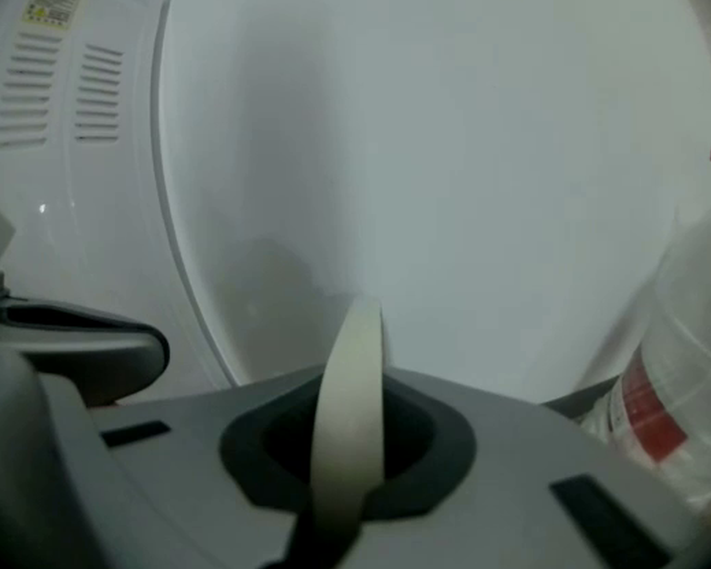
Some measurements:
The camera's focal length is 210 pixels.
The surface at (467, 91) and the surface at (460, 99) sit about 1.1 centimetres from each other.
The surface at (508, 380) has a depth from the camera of 24.4 centimetres.
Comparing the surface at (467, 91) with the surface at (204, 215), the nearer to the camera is the surface at (467, 91).
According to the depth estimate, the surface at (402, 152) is 14.6 centimetres from the camera.
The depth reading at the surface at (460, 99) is 11.9 centimetres.
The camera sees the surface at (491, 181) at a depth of 14.5 centimetres.
